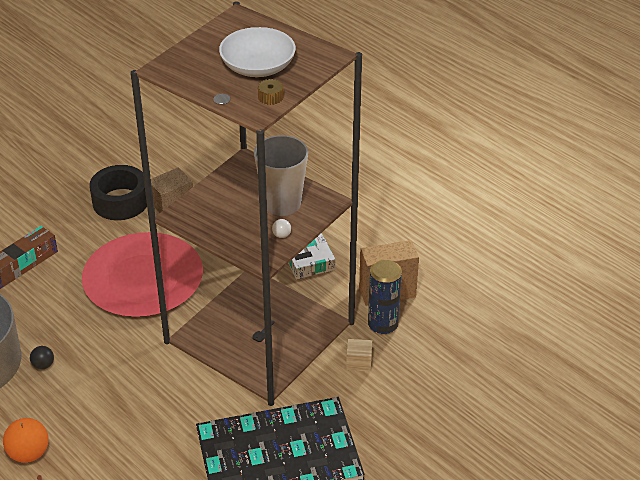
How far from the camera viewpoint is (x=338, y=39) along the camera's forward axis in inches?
109.48

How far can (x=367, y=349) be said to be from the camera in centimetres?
203.9

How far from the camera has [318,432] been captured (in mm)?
1942

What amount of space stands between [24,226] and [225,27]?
2.361 ft

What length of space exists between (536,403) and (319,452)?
37.0 cm

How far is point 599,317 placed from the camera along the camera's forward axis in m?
2.145

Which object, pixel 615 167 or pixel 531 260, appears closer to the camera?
pixel 531 260

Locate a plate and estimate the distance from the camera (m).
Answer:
(133, 276), 2.212 m

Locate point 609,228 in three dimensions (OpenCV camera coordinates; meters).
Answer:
(0.545, -0.022, 2.315)

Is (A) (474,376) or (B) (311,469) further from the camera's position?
(A) (474,376)

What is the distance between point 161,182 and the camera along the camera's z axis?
7.623 feet

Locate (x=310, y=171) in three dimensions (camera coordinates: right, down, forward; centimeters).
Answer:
(-1.9, -13.6, 243.7)

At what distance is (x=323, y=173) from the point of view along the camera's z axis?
2432mm

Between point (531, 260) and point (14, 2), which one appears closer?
point (531, 260)

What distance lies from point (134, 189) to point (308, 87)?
719mm

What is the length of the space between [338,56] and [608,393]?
732mm

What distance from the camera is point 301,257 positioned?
7.265 feet

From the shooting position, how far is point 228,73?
172.0cm
